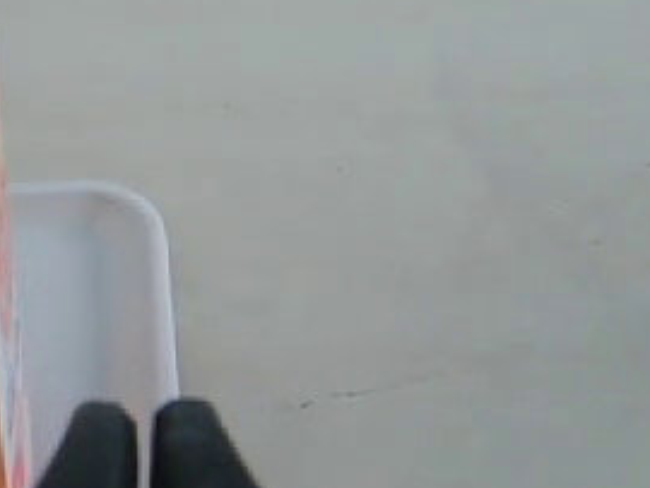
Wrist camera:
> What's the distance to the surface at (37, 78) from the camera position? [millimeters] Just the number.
483
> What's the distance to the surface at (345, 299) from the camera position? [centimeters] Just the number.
39.1
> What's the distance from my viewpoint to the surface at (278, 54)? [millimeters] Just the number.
506
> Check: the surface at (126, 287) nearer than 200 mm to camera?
No
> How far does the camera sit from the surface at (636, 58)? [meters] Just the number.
0.514
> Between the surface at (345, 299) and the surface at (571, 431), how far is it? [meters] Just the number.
0.080
